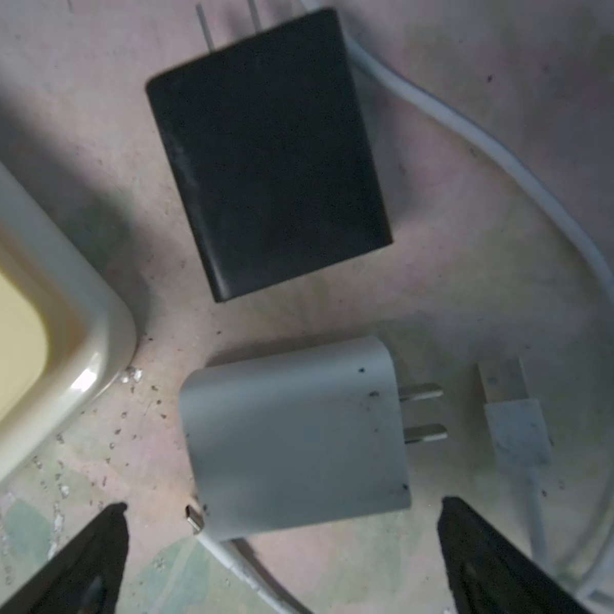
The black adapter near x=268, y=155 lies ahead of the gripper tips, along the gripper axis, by 2.7 cm.
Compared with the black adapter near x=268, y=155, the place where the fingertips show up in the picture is lower.
